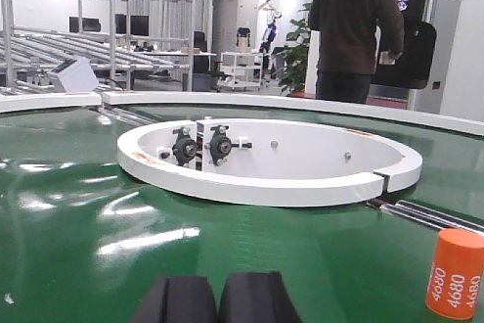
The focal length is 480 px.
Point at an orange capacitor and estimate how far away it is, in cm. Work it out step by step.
Location: (454, 289)
Edge pixels: (447, 317), (466, 230)
Size in the image = √((466 − 447)² + (317 − 230)²) = 89 px
True size ≈ 8.6 cm
Distance = focal length × true size ÷ size in the image = 480 × 8.6 ÷ 89 = 46.4 cm
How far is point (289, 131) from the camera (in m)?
1.25
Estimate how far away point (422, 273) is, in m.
0.56
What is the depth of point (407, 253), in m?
0.61
